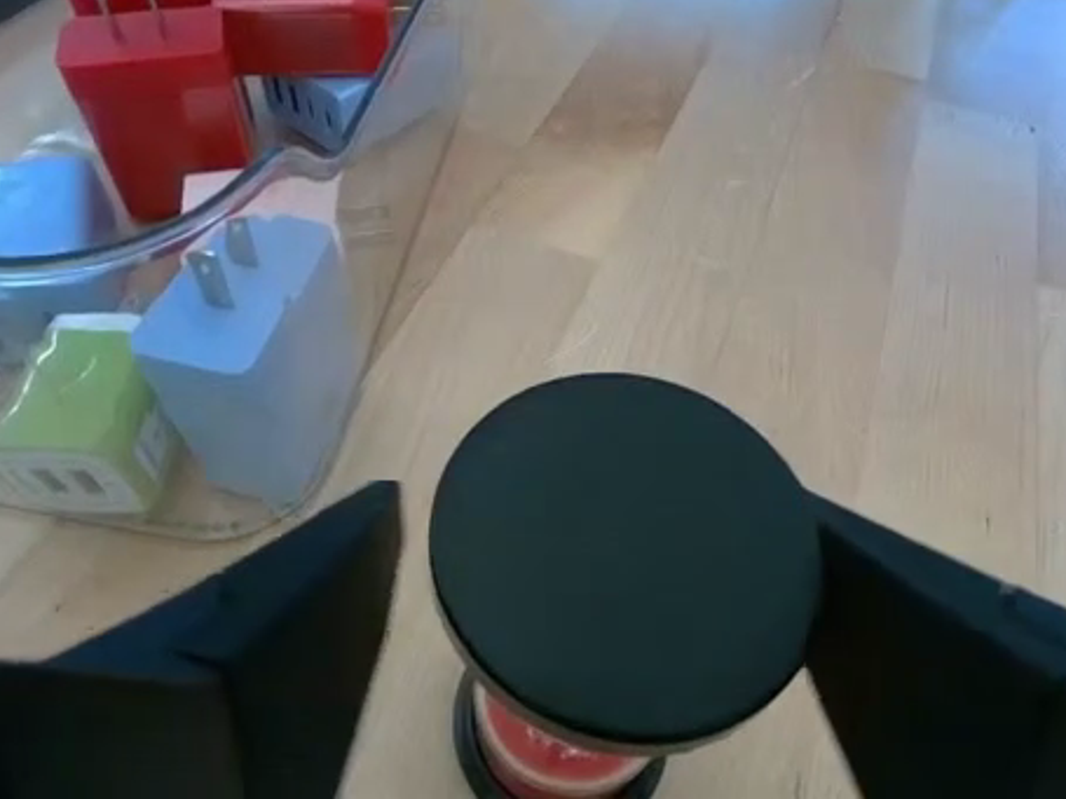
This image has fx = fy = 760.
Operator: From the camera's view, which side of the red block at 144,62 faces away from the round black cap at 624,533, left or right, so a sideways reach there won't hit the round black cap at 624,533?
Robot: left
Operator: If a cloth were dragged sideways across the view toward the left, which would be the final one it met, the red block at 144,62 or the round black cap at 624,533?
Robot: the red block
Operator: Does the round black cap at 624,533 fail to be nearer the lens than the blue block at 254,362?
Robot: no
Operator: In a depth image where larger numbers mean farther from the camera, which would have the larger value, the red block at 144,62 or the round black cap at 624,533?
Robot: the red block
